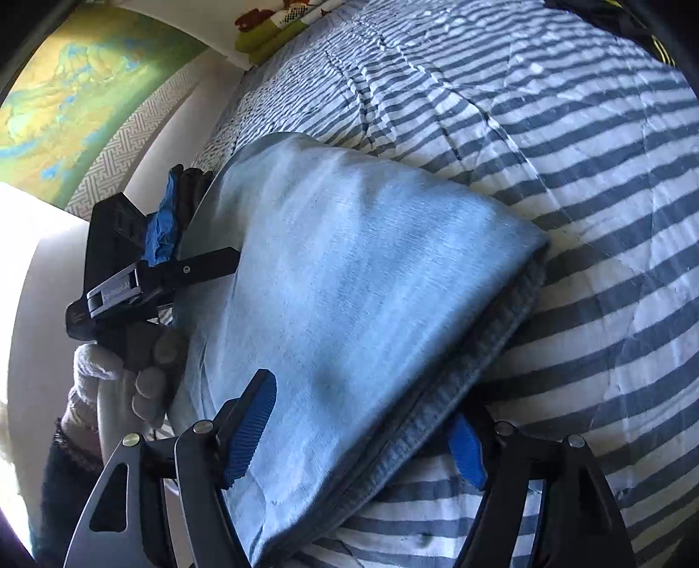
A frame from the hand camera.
When the point at (x=198, y=182) and the point at (x=403, y=226) are compared by camera distance, the farther is the point at (x=198, y=182).
Comparing the point at (x=436, y=138) and the point at (x=396, y=363), the smaller distance from the camera belongs to the point at (x=396, y=363).
The distance between the camera and the point at (x=179, y=107) comes out to 68 cm.
Relative to the camera, the point at (x=391, y=136) sits at a depth of 16 cm.
Relative to the camera, the point at (x=181, y=181) sits at a depth of 38 cm.
The distance of the point at (x=198, y=182) from the point at (x=436, y=138) is about 42 cm.
